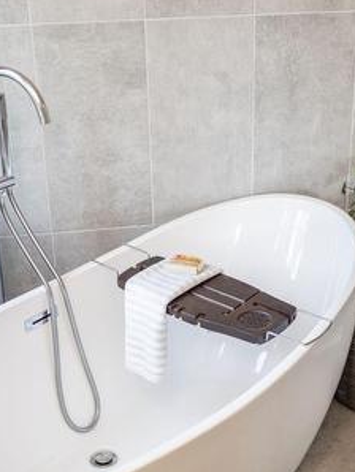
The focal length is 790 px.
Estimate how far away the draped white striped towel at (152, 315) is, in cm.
227.9
